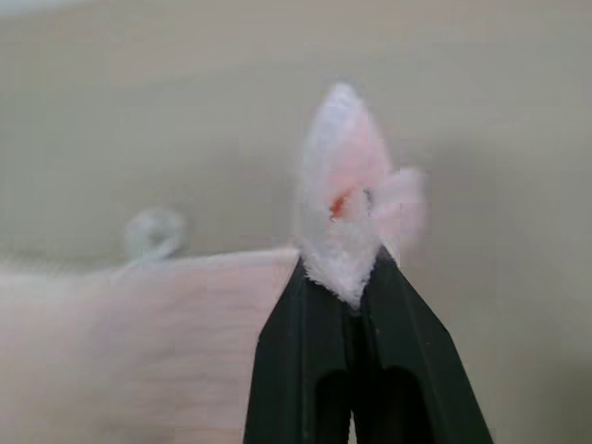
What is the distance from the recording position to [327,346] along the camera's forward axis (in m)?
0.062

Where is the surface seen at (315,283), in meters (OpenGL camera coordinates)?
(0.003, -0.011, -0.070)

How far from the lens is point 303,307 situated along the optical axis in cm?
6.7

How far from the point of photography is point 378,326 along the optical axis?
0.209ft

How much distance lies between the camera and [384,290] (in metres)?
0.069

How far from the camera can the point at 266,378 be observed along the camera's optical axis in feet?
0.198

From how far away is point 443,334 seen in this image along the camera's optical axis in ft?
0.216

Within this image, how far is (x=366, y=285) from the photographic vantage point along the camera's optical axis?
69mm

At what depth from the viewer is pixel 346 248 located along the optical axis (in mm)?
75

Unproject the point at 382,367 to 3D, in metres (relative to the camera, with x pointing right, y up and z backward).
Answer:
(0.013, -0.022, -0.059)

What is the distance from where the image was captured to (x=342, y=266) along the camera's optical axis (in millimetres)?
72

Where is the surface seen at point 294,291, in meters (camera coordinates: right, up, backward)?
(0.000, -0.012, -0.070)
